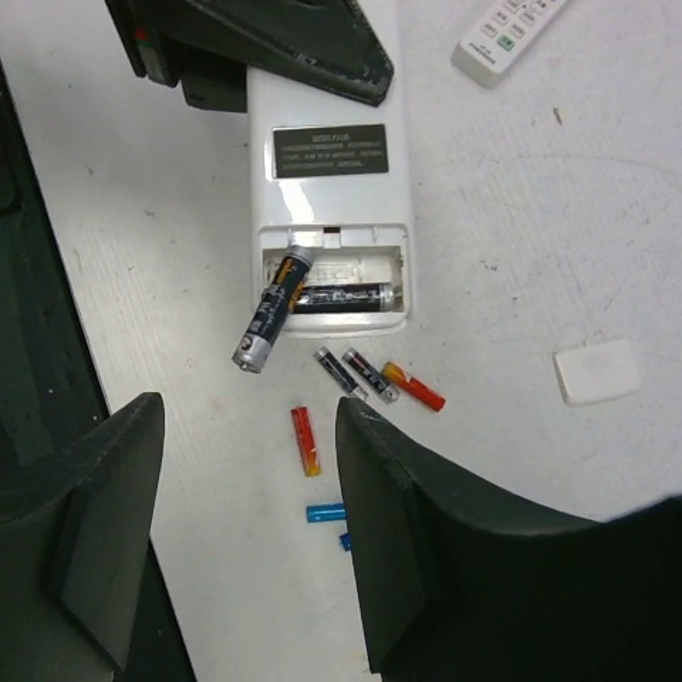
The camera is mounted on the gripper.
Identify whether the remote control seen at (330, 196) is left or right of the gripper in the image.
Right

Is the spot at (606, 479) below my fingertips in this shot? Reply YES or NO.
YES

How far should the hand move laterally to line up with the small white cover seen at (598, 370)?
21.8 centimetres right

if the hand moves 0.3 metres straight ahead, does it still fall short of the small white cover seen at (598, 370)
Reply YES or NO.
NO

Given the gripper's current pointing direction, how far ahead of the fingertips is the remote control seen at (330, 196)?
6.9 centimetres

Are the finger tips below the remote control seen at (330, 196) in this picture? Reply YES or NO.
YES

